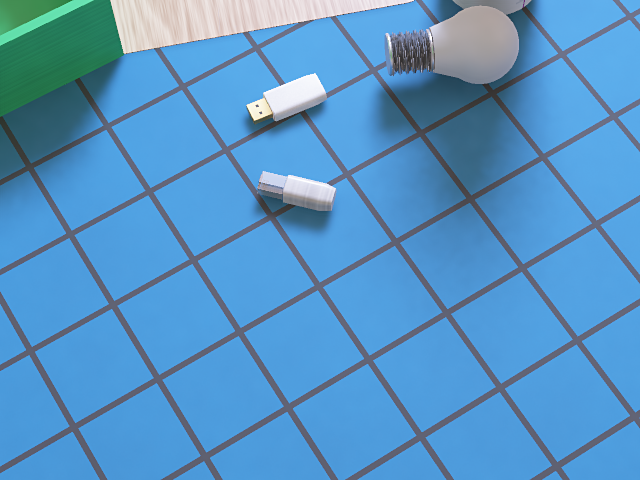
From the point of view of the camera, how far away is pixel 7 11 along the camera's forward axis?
842mm

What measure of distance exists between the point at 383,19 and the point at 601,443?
28.9cm

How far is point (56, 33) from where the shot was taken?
2.551 feet

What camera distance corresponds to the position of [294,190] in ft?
2.550

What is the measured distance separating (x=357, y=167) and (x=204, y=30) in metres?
0.132

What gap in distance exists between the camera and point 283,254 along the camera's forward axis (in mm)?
774

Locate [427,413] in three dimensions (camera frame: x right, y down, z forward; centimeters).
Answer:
(5.7, 9.2, 73.4)

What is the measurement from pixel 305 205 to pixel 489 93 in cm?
13.3

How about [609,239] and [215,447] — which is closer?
[215,447]

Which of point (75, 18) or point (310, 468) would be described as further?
point (75, 18)

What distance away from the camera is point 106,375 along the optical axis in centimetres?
74.4

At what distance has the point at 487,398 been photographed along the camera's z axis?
737 mm

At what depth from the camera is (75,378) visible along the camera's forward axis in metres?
0.744

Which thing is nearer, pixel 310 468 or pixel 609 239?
pixel 310 468

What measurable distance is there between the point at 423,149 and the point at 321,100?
6.7 centimetres

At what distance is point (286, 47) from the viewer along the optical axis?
0.833m

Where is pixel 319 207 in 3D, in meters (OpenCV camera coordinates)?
(0.000, -0.018, 0.778)
